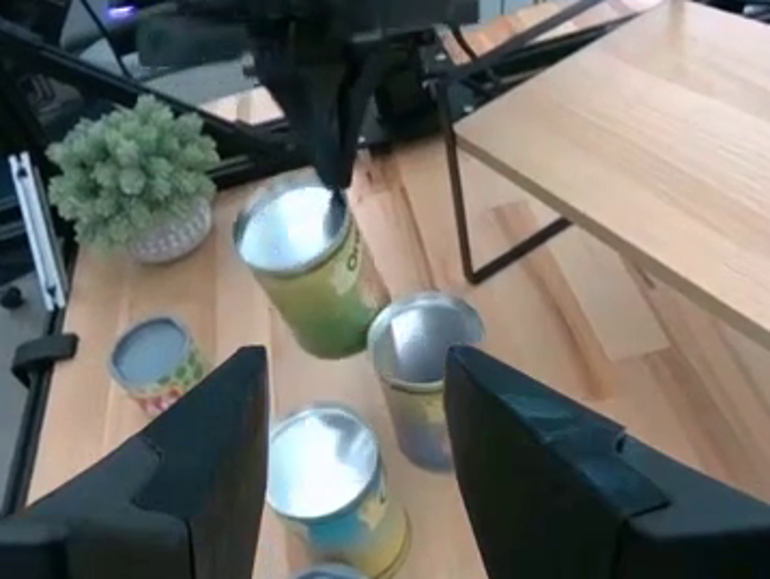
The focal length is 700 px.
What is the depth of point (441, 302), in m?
0.42
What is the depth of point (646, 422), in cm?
43.2
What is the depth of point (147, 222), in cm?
59.7
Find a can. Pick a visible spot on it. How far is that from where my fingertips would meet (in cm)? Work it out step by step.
Where the fingertips would meet: pixel (369, 369), depth ≈ 10.9 cm
Can: pixel (328, 476), depth ≈ 36.0 cm
Forward = object depth − fingertip depth = 36.0 − 10.9 = 25.1 cm
Right of the fingertips ≈ 0.3 cm
Down from the fingertips ≈ 9.8 cm
Straight-line distance = √(forward² + right² + down²) = √(25.1² + 0.3² + 9.8²) = 26.9 cm
